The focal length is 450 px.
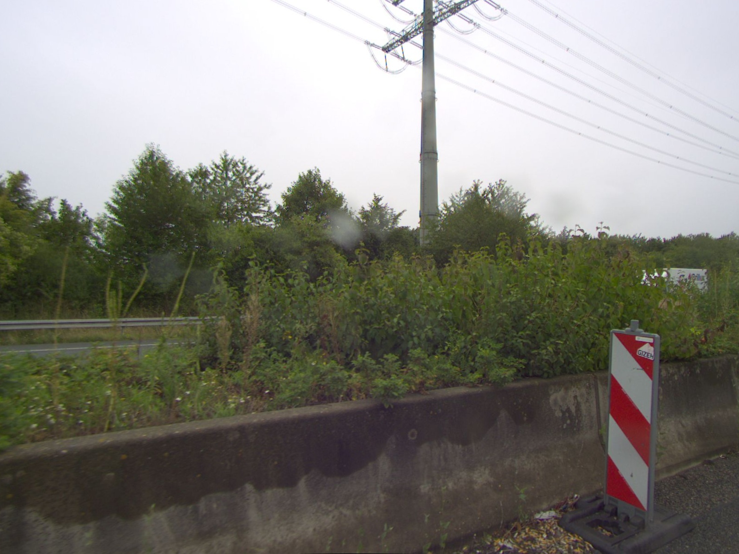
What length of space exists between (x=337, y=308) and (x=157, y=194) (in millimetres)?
20193

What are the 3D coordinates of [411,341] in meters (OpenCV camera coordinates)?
(0.32, 0.48, 3.50)

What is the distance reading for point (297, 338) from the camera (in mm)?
3779

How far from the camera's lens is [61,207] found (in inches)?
944

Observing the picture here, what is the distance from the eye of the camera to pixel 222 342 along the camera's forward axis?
13.3 feet

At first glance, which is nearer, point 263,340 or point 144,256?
point 263,340

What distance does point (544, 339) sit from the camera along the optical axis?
352 cm

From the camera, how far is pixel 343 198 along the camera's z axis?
38276 millimetres

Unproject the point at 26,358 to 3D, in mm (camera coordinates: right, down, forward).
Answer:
(-7954, 1820, 10343)

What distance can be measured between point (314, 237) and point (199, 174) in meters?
10.9

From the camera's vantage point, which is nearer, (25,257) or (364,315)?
(364,315)

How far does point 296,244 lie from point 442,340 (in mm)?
21517

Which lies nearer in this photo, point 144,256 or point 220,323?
point 220,323

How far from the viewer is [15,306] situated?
61.2 feet

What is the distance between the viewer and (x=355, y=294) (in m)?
3.62

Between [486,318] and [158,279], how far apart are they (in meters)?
21.0

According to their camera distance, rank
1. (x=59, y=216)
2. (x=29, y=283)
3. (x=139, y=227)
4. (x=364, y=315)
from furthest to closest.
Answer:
1. (x=59, y=216)
2. (x=139, y=227)
3. (x=29, y=283)
4. (x=364, y=315)

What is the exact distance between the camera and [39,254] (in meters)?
19.1

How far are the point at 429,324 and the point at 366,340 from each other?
719 millimetres

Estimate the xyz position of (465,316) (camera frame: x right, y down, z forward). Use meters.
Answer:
(0.87, 0.35, 4.15)

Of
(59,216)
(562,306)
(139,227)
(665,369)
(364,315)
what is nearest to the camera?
(364,315)

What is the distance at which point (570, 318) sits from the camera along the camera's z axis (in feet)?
11.8

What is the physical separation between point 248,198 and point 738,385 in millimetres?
31314
